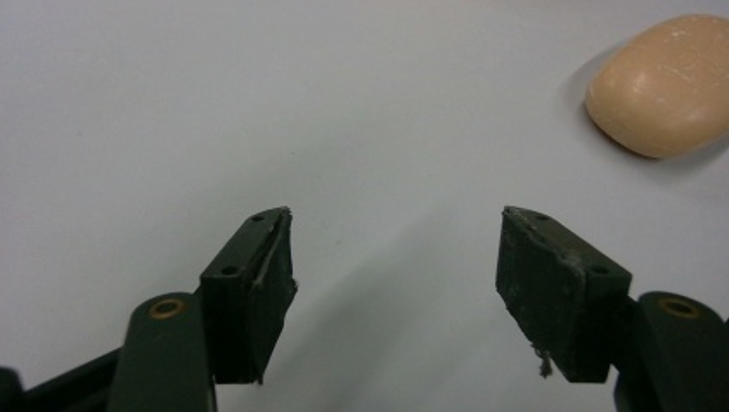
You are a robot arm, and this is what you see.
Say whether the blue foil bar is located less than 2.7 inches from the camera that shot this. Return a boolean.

I can't find the blue foil bar in this picture.

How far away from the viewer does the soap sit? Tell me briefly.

The depth of the soap is 6.4 inches.

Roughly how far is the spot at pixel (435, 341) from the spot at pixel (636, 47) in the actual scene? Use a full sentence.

Taking depth into account, the spot at pixel (435, 341) and the spot at pixel (636, 47) are 6.4 inches apart.

